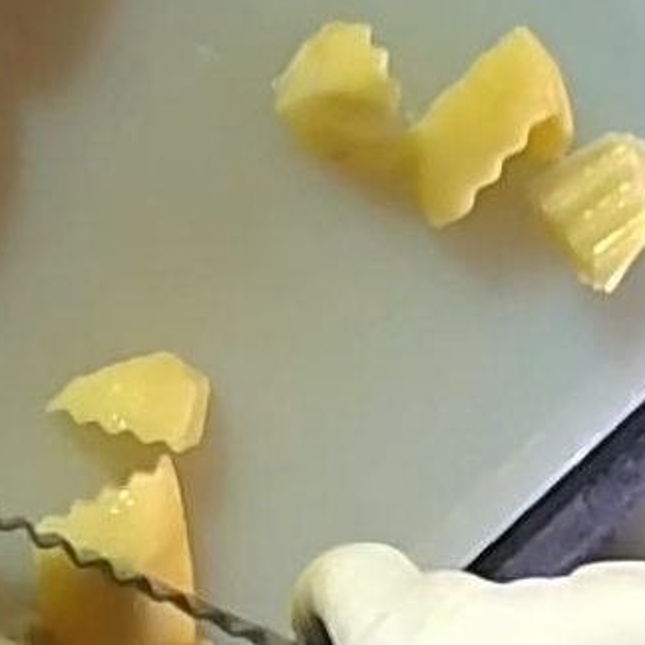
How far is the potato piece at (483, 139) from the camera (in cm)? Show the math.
Endpoints: (412, 177), (563, 80)
Actual size ≈ 4.2 cm
Size in pixels = √((563 - 412)² + (177 - 80)²) = 179 px
Focal length ≈ 1320 px
Distance from the camera = focal length × actual size / size in pixels = 1320 × 4.2 / 179 = 31.0 cm
